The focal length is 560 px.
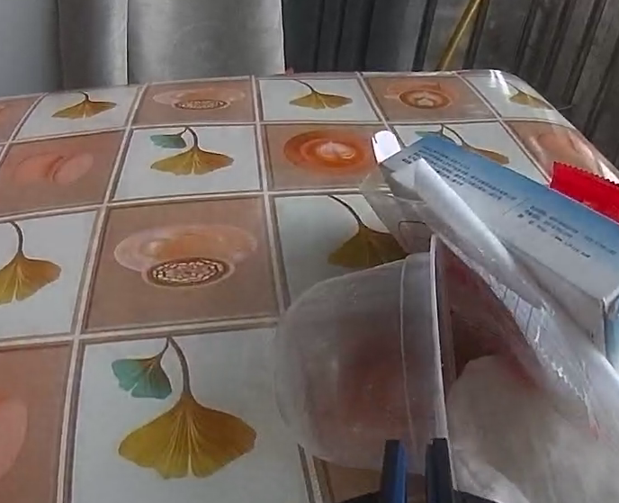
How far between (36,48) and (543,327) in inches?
32.11

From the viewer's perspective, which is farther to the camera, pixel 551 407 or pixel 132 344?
pixel 132 344

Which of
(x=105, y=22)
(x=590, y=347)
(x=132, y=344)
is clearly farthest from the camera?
(x=105, y=22)

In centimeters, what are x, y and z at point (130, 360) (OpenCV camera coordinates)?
(-7.9, 4.4, 22.7)

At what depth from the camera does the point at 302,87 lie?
469mm

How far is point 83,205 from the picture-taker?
1.024 ft

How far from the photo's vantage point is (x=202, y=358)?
229 mm

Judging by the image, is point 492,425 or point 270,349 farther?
point 270,349

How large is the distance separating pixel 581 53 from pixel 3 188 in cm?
139.5

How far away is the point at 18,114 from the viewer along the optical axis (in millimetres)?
409

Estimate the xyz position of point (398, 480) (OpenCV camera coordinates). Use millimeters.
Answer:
(15, 42, 94)

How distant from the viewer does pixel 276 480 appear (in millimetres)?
187

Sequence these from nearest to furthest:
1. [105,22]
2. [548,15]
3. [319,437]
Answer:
1. [319,437]
2. [105,22]
3. [548,15]

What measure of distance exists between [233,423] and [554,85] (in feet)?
4.950

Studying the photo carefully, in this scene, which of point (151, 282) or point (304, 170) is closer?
point (151, 282)

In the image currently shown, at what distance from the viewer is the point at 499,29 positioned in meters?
1.460

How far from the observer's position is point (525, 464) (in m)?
0.181

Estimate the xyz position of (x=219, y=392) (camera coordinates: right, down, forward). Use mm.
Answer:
(-38, 55, 216)

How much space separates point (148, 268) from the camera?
273 millimetres

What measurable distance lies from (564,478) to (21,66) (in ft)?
2.819

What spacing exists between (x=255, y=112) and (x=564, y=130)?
256 millimetres

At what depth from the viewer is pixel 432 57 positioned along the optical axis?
1486 mm
